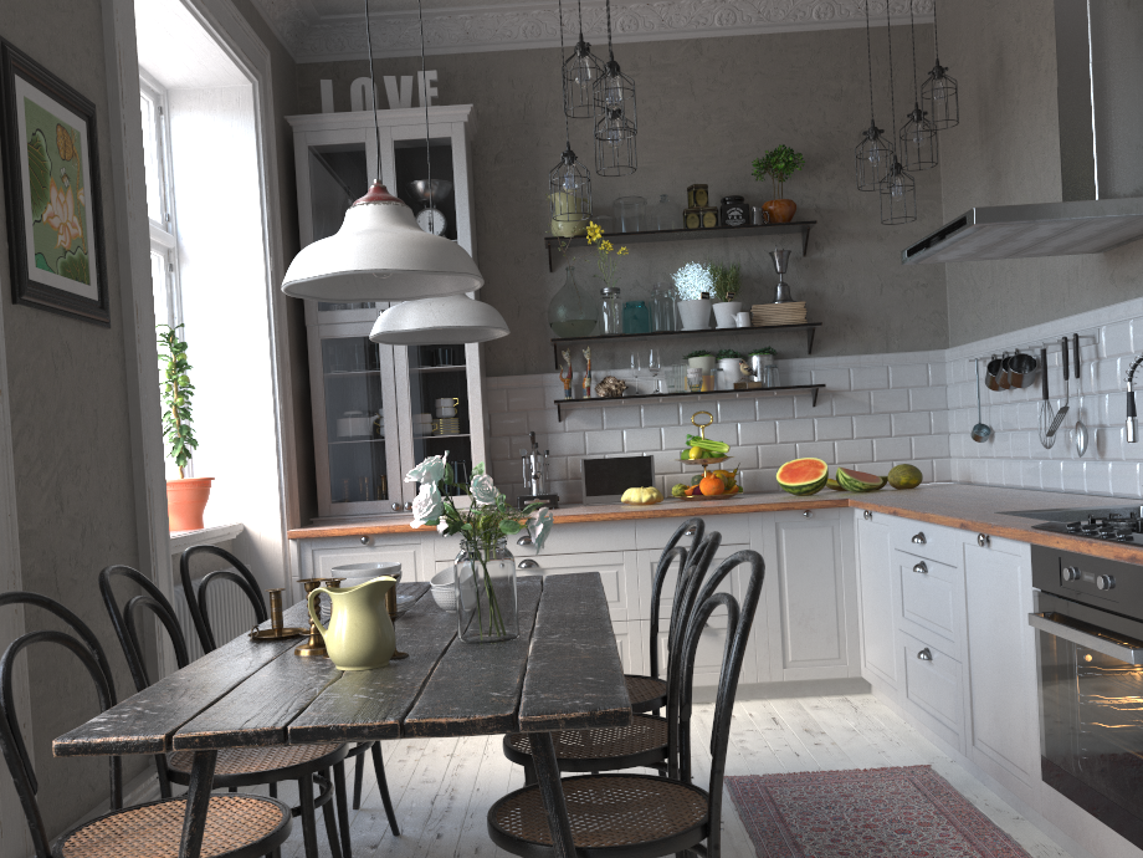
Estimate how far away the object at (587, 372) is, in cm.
544.0
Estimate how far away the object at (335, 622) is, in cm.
228.4
